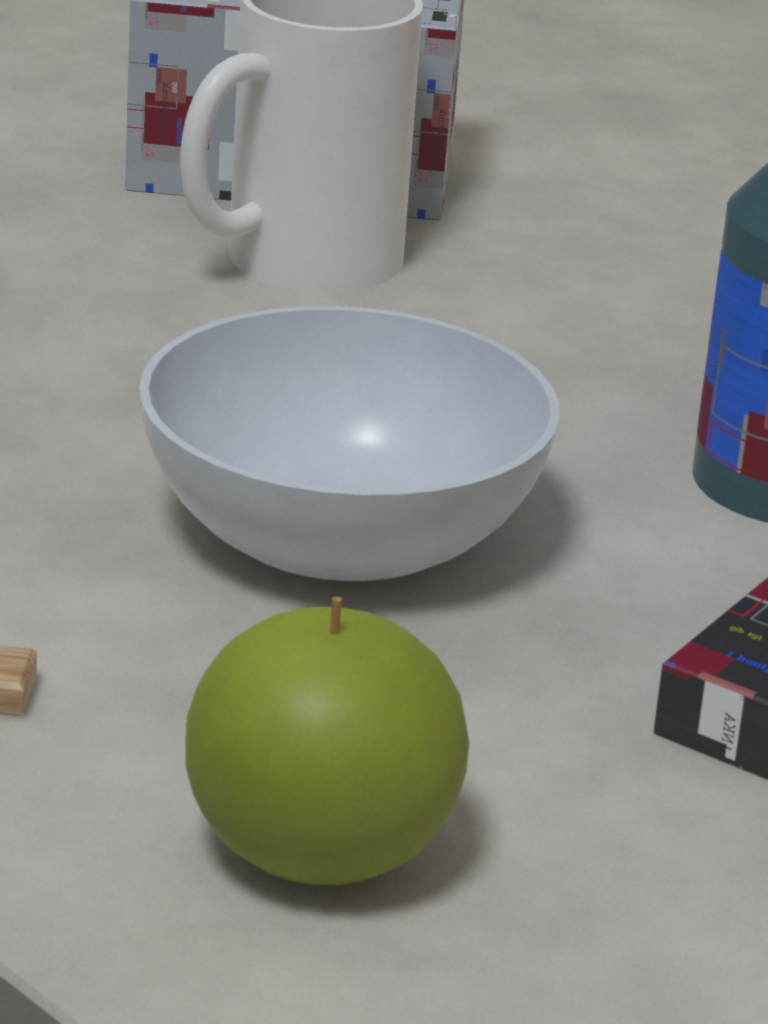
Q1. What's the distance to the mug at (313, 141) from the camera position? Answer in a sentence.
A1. The mug at (313, 141) sits about 1109 millimeters away.

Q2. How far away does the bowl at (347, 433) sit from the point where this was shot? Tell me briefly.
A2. 1005 millimeters from the camera.

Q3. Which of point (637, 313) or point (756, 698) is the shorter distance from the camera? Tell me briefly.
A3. Point (756, 698), it seems.

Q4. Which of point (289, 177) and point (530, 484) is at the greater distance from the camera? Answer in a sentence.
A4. Point (289, 177) is the farther one.

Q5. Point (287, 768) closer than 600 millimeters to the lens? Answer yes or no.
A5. No.

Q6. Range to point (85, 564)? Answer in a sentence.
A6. The depth is 943 millimeters.

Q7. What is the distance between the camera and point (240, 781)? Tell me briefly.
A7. Around 765 millimeters.

